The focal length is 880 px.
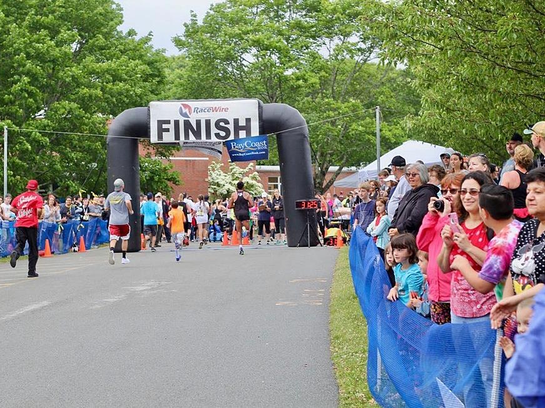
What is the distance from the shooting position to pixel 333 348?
343 inches

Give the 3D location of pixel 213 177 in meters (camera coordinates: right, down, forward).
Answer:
(-4.11, -1.88, 61.61)

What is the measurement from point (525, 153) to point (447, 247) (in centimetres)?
252

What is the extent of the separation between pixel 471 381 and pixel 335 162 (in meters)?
52.6

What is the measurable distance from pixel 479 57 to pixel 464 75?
341 mm

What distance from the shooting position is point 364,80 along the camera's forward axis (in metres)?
55.6

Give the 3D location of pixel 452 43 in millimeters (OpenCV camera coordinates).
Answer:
(2426, -2165, 11906)

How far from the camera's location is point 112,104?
43.2 meters

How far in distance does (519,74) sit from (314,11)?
42.1 m

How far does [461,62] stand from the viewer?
40.6 ft

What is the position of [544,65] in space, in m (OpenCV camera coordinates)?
(3.45, -1.76, 11.25)

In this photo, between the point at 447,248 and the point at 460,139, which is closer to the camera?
the point at 447,248

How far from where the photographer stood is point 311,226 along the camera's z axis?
26860mm

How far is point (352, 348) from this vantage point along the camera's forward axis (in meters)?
8.42

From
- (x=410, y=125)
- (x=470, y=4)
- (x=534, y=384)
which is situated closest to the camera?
(x=534, y=384)

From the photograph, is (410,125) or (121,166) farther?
(121,166)

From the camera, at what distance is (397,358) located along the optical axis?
5326mm

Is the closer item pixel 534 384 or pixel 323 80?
pixel 534 384

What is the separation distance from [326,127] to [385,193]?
36.3 m

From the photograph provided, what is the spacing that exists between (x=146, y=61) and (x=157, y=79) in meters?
1.17

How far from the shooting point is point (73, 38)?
41231 millimetres

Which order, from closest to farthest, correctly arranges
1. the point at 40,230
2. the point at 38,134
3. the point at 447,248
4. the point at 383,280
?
the point at 447,248 → the point at 383,280 → the point at 40,230 → the point at 38,134

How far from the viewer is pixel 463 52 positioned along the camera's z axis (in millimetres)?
11900
